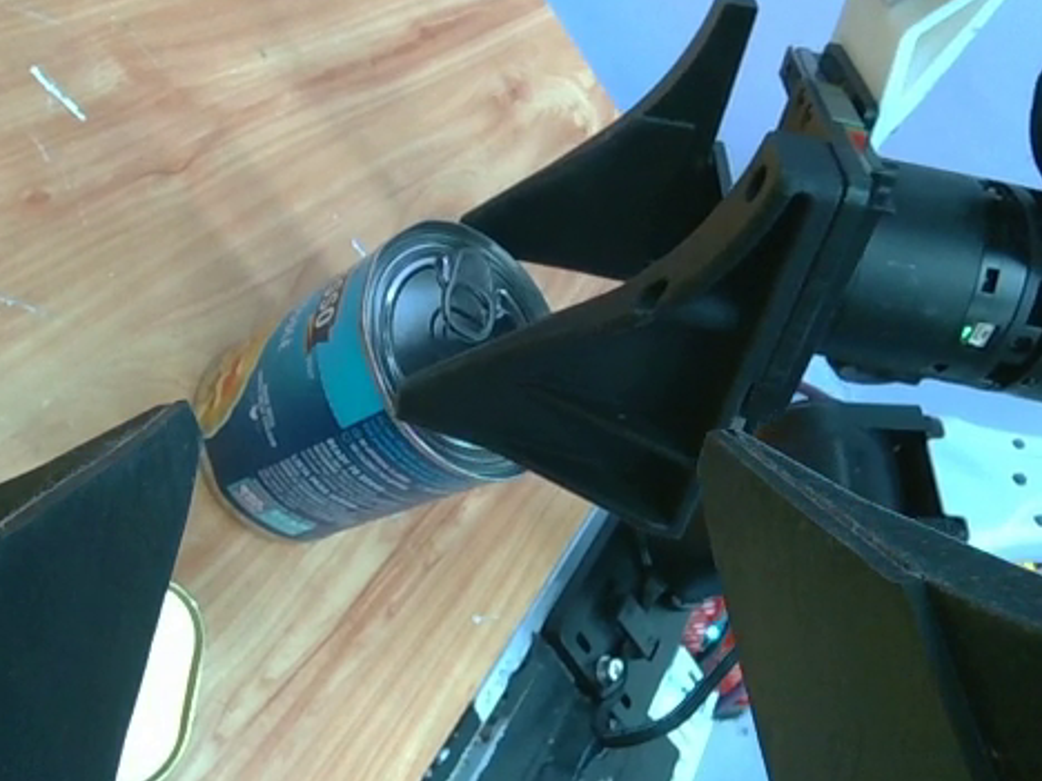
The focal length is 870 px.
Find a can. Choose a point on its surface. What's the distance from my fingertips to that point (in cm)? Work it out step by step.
Where the fingertips would meet: at (445, 439), depth ≈ 14.9 cm
Can: at (310, 457), depth ≈ 27.2 cm
Ahead = object depth - fingertip depth = 27.2 - 14.9 = 12.3 cm
Right of the fingertips ≈ -4.3 cm
Down from the fingertips ≈ 2.1 cm
Distance = sqrt(ahead^2 + right^2 + down^2) = sqrt(12.3^2 + (-4.3)^2 + 2.1^2) = 13.2 cm
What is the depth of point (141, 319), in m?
0.323
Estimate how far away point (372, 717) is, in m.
0.329
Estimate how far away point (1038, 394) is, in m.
0.226
